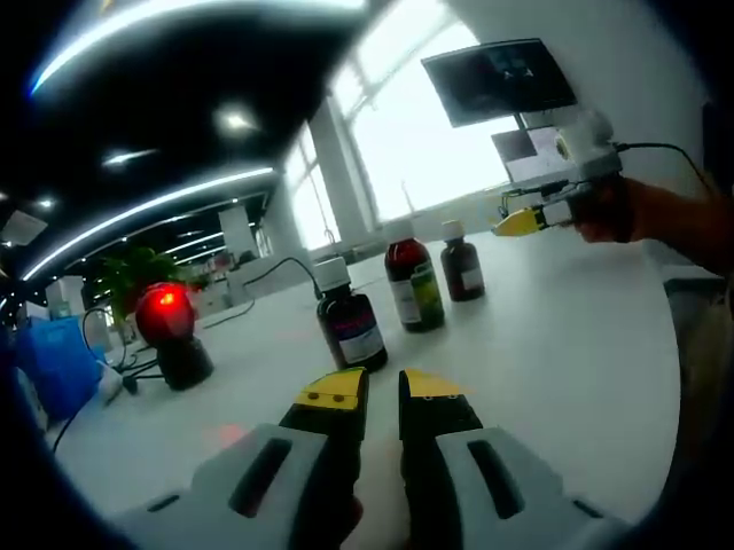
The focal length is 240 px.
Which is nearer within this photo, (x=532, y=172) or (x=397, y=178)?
(x=532, y=172)

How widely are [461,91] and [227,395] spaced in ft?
4.056

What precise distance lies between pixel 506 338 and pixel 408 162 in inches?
79.88

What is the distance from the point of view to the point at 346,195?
8.686ft

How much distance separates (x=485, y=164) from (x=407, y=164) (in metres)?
0.747

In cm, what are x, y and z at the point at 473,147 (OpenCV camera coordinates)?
(68.8, -84.4, 144.7)

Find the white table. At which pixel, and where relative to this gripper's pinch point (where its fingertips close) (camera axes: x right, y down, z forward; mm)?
[551,355], offset (136, 16, 15)

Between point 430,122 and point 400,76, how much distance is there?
0.562 meters

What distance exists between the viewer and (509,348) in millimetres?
174

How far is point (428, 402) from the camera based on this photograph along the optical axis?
0.267 ft

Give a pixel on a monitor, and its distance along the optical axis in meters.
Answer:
(499, 80), 0.731 meters

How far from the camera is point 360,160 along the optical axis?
243.9 centimetres

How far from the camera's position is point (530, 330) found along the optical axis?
184 mm

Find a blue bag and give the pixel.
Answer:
(57,362)

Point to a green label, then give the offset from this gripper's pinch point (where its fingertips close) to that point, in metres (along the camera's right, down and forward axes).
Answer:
(429,296), offset (0.060, -0.021, 0.123)

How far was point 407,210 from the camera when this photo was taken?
2169 millimetres

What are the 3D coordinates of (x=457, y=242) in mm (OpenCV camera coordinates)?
(106, -33, 298)

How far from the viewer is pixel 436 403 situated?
81 mm

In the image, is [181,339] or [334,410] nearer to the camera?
[334,410]

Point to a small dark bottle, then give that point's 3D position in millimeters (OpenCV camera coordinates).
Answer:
(462, 264), at (110, -5, 289)

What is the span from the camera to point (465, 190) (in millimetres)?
1637

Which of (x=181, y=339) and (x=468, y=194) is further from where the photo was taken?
(x=468, y=194)
